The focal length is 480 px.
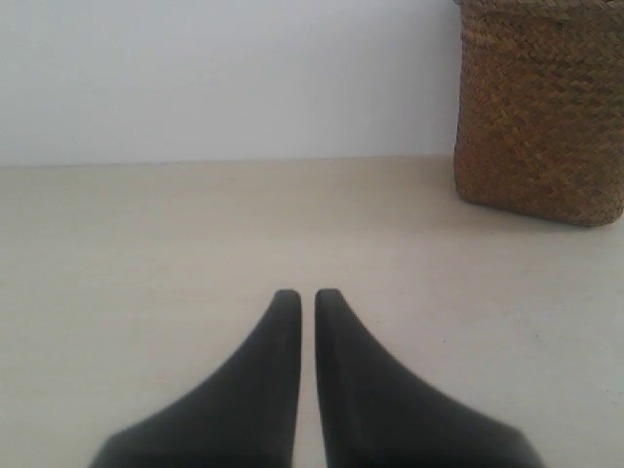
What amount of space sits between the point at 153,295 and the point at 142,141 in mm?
296

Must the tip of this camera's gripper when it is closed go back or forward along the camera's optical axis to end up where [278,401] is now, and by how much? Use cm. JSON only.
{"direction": "back", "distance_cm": 5.6}

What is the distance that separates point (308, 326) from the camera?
0.093m

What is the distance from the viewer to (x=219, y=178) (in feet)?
2.007

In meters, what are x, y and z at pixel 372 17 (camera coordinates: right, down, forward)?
(0.073, -0.226, 0.558)

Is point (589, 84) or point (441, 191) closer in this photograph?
point (589, 84)

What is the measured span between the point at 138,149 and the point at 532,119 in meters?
0.479

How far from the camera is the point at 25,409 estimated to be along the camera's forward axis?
314mm

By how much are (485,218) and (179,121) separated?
0.393m

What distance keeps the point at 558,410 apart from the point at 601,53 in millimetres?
279

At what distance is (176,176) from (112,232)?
137 millimetres

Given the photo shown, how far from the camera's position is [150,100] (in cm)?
60.9

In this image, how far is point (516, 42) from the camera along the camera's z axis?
1.390 feet

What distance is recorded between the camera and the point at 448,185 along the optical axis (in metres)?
0.582

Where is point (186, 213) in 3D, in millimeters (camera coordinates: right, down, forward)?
(-138, 1, 536)

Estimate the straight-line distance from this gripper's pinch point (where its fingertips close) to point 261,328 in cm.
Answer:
3.5

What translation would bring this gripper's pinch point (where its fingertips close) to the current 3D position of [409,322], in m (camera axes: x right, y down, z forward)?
(0.076, 0.054, 0.256)

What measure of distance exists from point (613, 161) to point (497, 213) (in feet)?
0.386

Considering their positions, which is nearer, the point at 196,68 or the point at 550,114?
the point at 550,114

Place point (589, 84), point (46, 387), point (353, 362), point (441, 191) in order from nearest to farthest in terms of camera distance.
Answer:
point (353, 362)
point (46, 387)
point (589, 84)
point (441, 191)

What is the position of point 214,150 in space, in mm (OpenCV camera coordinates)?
(-130, -83, 649)

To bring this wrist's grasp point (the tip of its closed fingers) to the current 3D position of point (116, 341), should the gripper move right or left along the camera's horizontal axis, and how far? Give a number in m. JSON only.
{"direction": "left", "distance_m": 0.148}

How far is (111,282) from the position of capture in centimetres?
43.0

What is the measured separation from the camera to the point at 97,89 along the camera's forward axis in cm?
59.9

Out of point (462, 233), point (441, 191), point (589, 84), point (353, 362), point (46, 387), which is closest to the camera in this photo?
point (353, 362)

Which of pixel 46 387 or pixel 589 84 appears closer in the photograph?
pixel 46 387

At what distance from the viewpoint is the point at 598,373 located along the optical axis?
329 mm
